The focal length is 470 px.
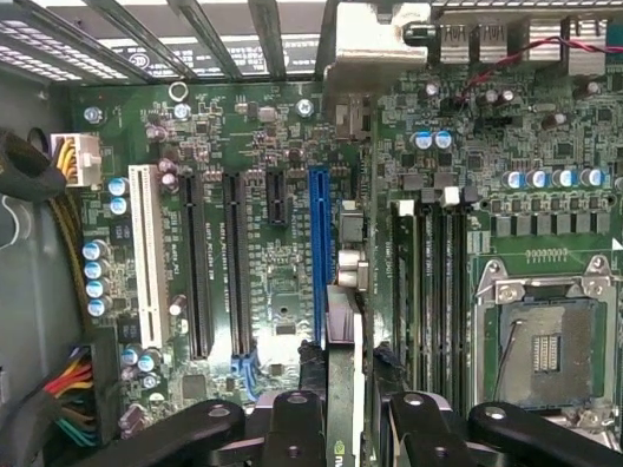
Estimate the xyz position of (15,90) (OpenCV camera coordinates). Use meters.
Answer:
(-0.120, -0.058, 0.188)

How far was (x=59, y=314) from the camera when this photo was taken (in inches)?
8.54

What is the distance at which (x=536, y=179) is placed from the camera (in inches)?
8.65

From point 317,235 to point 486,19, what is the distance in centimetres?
12.2

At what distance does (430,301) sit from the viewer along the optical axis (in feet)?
0.76

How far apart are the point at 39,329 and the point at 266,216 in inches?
4.32

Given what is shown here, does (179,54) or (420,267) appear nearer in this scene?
(179,54)

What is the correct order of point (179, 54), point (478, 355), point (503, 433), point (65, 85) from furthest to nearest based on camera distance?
1. point (478, 355)
2. point (65, 85)
3. point (179, 54)
4. point (503, 433)

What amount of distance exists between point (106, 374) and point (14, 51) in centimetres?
14.3

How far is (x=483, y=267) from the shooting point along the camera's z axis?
233mm

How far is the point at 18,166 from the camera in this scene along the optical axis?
17.0 cm

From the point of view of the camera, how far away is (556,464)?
82 mm

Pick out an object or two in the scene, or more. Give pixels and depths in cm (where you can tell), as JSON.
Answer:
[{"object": "gpu", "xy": [345, 344]}, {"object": "empty processor socket", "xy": [551, 337], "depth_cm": 23.8}, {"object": "motherboard", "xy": [243, 130], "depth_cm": 22.2}]

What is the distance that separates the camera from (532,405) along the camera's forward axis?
241 mm

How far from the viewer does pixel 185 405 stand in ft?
0.78

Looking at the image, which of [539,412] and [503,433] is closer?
[503,433]

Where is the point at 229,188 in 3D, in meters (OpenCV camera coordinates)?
(-0.038, -0.021, 0.216)

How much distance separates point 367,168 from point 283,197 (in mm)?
42
